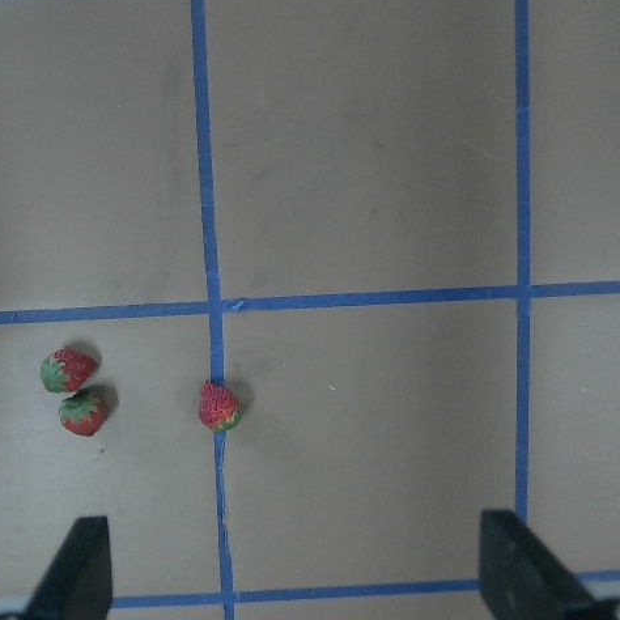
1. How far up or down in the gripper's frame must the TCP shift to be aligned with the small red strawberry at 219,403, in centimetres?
4.2 cm down
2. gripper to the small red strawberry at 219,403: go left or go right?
left
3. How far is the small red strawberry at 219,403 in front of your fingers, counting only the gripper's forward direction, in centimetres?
about 28.4 cm
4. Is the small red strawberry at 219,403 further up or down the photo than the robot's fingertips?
up
